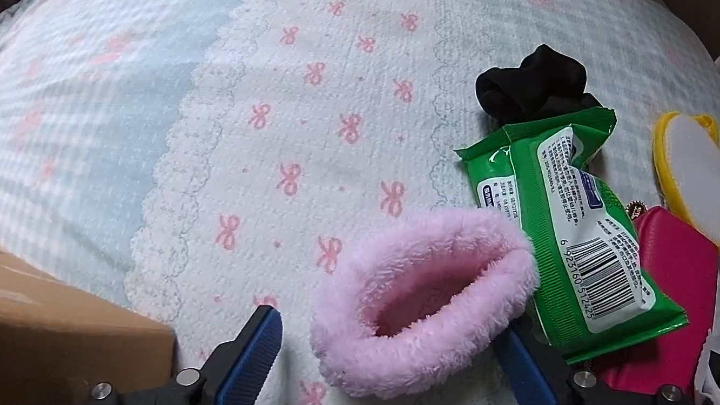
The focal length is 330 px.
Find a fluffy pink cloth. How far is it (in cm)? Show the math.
Pixel: (473, 272)
Opposite edges: (391, 228), (454, 372)
Apparent span = √((454 − 391)² + (372 − 228)²) = 157 px
Real span ≈ 4.4 cm
Depth = focal length × real span ÷ apparent span = 330 × 4.4 ÷ 157 = 9.2 cm
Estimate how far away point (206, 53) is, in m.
0.168
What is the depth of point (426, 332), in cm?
8.3
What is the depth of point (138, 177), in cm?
14.1
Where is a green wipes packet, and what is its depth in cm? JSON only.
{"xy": [596, 302], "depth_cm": 9.0}
